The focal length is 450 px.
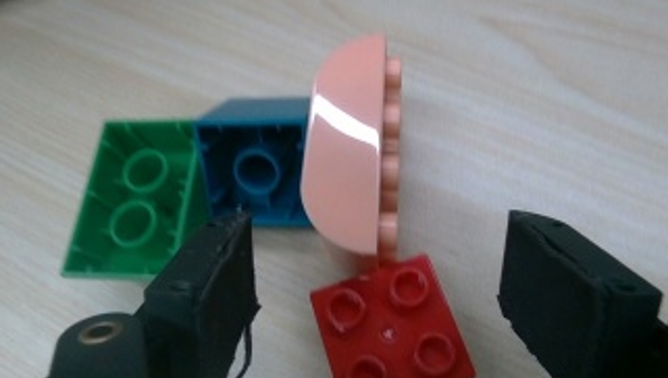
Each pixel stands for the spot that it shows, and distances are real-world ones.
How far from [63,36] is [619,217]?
21.7 centimetres

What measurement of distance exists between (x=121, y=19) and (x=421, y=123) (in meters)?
0.132

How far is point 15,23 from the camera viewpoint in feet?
0.648

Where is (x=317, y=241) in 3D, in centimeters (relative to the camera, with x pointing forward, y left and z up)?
(13.9, 0.5, -1.6)

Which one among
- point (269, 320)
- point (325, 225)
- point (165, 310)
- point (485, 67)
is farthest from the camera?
point (485, 67)

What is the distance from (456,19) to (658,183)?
8.8 cm

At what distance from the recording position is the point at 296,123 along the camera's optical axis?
0.393 feet

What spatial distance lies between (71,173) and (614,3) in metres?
0.204

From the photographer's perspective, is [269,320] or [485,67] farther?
[485,67]

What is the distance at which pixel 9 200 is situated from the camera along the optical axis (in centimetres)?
15.9

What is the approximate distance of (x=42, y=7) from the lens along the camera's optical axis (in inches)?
7.86

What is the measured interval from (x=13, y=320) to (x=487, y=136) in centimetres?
16.2

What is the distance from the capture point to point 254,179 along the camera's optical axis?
0.133 metres

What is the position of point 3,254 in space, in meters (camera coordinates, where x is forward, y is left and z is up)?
(0.150, 0.110, -0.022)

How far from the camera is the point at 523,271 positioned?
0.283 ft

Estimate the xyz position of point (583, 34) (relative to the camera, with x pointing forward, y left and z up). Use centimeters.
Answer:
(16.0, -8.8, 5.5)

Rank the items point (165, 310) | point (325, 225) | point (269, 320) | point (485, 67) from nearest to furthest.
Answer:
point (165, 310) → point (325, 225) → point (269, 320) → point (485, 67)

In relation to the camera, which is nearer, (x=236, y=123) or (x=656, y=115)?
(x=236, y=123)

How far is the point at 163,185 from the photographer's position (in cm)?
12.8

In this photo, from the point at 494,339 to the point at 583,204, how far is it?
0.050 m

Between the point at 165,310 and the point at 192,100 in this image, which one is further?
the point at 192,100

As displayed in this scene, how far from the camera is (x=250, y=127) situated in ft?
0.415

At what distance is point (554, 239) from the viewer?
79 mm
